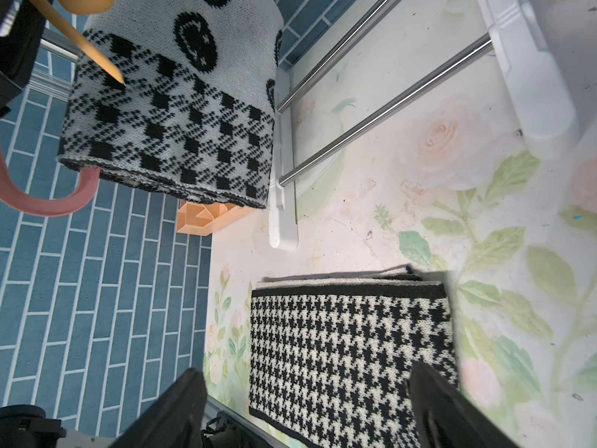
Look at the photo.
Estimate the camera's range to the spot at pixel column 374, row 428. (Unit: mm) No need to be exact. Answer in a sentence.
Relative to the camera, the spot at pixel column 374, row 428 sits at a depth of 63 mm.
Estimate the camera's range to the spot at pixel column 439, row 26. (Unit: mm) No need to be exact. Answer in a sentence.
Relative to the camera, the spot at pixel column 439, row 26 sits at a depth of 326 mm.
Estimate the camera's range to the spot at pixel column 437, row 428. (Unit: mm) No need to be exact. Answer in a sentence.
Relative to the camera, the spot at pixel column 437, row 428 sits at a depth of 73 mm.
